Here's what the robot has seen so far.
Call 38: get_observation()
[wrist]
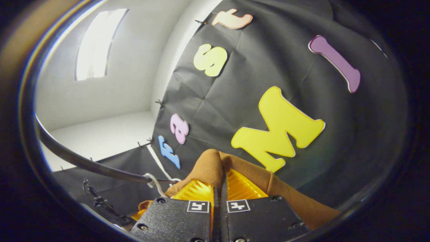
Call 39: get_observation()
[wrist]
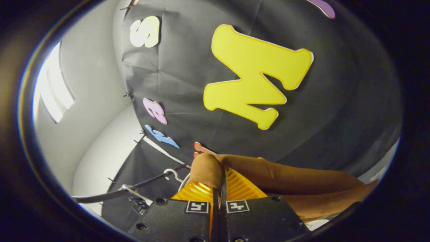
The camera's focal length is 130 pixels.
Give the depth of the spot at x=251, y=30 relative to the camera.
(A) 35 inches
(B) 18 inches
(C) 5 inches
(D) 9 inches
D

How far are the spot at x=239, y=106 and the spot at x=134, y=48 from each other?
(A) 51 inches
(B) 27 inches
B

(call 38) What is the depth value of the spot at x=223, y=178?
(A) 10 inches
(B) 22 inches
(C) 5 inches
C

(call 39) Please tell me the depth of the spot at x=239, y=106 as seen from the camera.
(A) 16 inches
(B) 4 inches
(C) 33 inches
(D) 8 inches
A

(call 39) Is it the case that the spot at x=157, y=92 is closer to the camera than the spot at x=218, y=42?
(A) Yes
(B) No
B

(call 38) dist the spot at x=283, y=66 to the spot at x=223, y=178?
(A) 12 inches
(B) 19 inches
B

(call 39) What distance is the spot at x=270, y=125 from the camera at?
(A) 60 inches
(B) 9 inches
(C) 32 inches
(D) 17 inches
D

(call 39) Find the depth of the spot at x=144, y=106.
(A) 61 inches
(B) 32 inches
B

